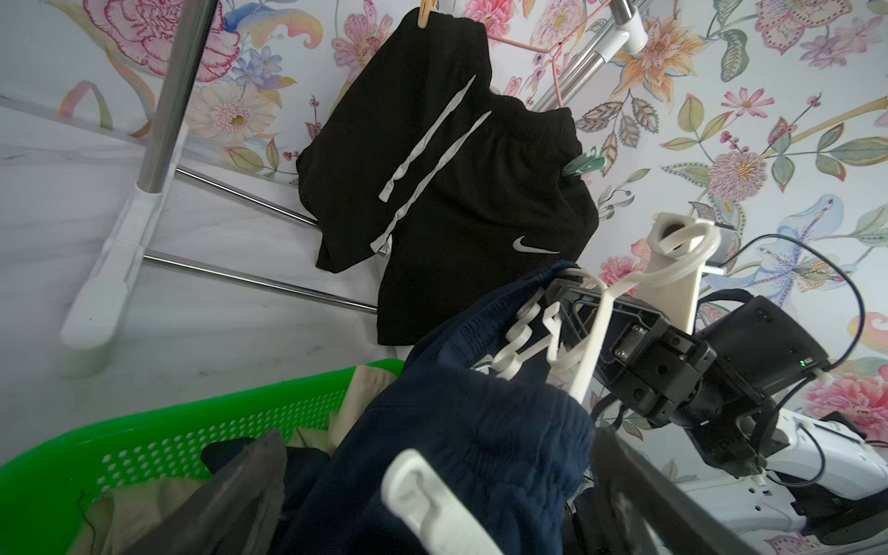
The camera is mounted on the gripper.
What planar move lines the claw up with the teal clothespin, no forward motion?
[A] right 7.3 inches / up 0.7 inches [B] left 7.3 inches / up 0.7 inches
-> [A] right 7.3 inches / up 0.7 inches
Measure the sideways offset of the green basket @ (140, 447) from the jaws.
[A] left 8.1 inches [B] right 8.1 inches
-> [A] left 8.1 inches
